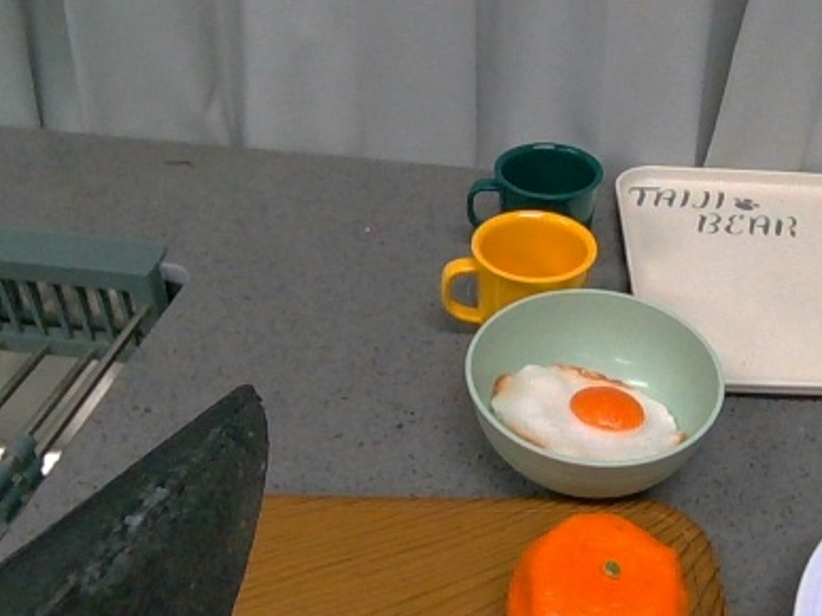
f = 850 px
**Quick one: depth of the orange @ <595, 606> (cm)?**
31.3 centimeters

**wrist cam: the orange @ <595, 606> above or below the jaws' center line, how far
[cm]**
20.0 centimeters down

